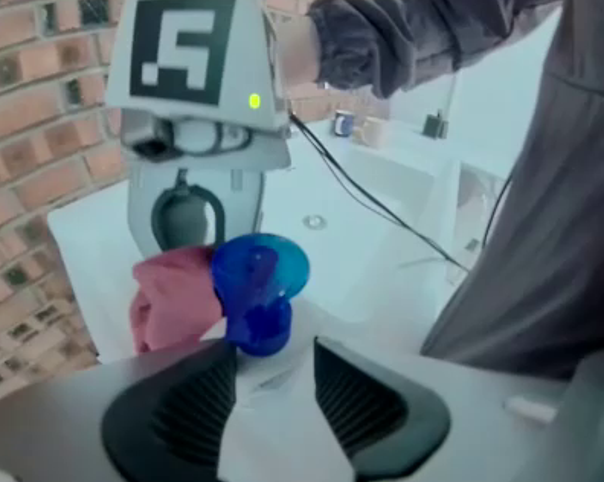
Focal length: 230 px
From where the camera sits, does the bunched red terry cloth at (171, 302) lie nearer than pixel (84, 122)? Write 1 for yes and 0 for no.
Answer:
1
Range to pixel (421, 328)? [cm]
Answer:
24.4 cm
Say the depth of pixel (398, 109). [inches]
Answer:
53.8 in
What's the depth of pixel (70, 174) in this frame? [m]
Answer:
0.251 m
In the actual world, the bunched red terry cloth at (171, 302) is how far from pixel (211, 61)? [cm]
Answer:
11.6 cm
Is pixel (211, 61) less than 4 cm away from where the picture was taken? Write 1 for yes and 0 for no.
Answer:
0
